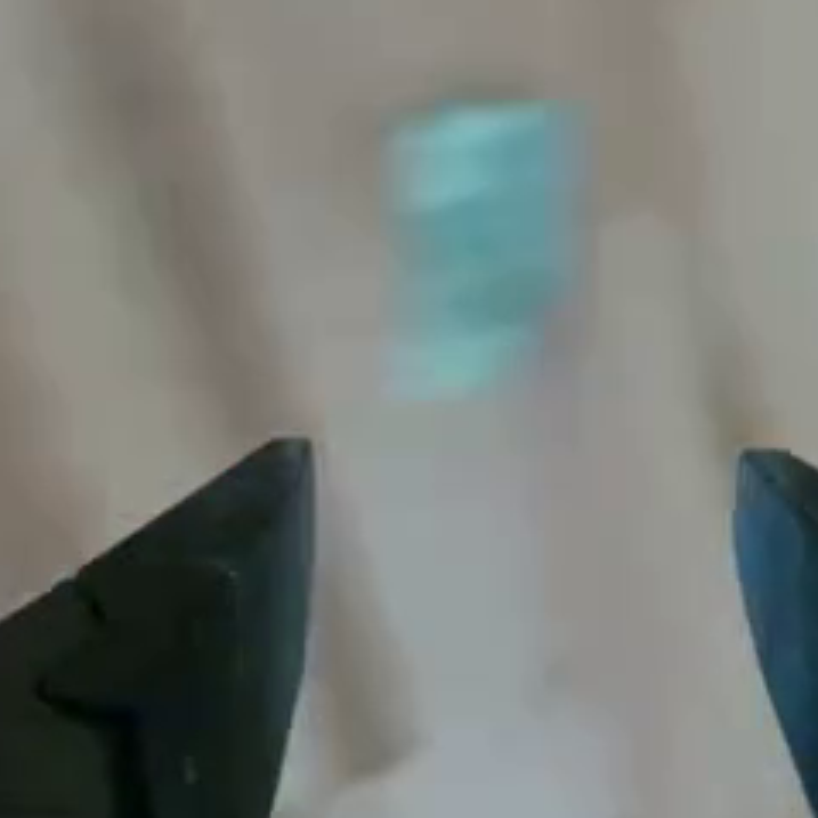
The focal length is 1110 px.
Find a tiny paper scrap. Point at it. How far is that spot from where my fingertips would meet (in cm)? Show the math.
Where the fingertips would meet: at (545, 508), depth ≈ 11.0 cm
Tiny paper scrap: at (484, 155), depth ≈ 23.7 cm
Forward = object depth - fingertip depth = 23.7 - 11.0 = 12.7 cm
Right of the fingertips ≈ -0.1 cm
Down from the fingertips ≈ -5.3 cm
Straight-line distance = √(forward² + right² + down²) = √(12.7² + (-0.1)² + (-5.3)²) = 13.8 cm
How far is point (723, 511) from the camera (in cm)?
26.5
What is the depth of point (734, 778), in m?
0.28
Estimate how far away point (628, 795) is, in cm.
28.1
